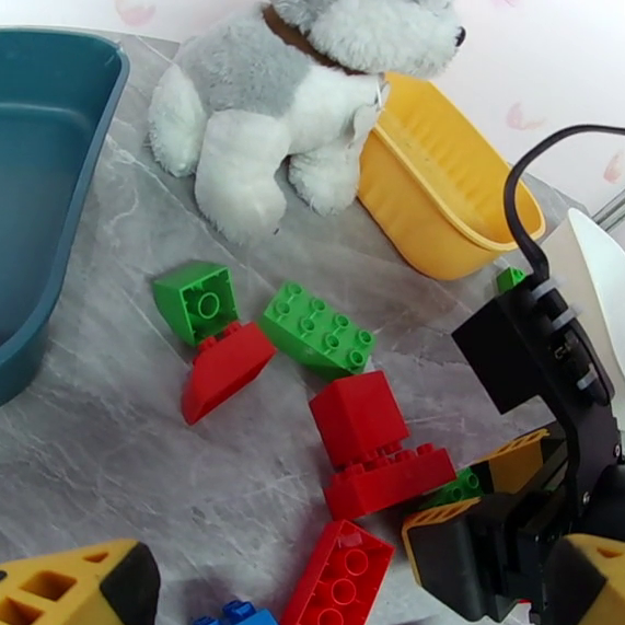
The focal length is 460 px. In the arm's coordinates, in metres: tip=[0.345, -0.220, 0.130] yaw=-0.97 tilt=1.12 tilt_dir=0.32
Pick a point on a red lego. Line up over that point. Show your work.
Red lego: pixel (330, 606)
Where the gripper would land: (220, 579)
Offset right in the image ≈ 0.046 m
Offset up in the image ≈ -0.011 m
Image right, in the arm's axes = (cos(yaw), sin(yaw)) = (cos(-0.97), sin(-0.97)) = (0.565, -0.825)
Image up, in the arm's axes = (-sin(yaw), cos(yaw)) = (0.825, 0.565)
Move = offset right × image right + offset up × image up = 0.046 × (0.565, -0.825) + (-0.011) × (0.825, 0.565) = (0.017, -0.044) m
Goal = tip + move = (0.345, -0.220) + (0.017, -0.044) = (0.362, -0.264) m
Length of the move = √(0.017² + (-0.044)²) = 0.047 m
Already lined up (within 0.02 m)? 0.047 ≥ 0.02, so no
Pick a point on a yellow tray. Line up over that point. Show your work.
Yellow tray: pixel (436, 224)
Where the gripper would land: (220, 579)
Offset right in the image ≈ 0.103 m
Offset up in the image ≈ 0.225 m
Image right, in the arm's axes = (cos(yaw), sin(yaw)) = (cos(-0.97), sin(-0.97)) = (0.565, -0.825)
Image up, in the arm's axes = (-sin(yaw), cos(yaw)) = (0.825, 0.565)
Move = offset right × image right + offset up × image up = 0.103 × (0.565, -0.825) + 0.225 × (0.825, 0.565) = (0.244, 0.042) m
Goal = tip + move = (0.345, -0.220) + (0.244, 0.042) = (0.589, -0.178) m
Length of the move = √(0.244² + 0.042²) = 0.248 m
Already lined up (within 0.02 m)? 0.248 ≥ 0.02, so no
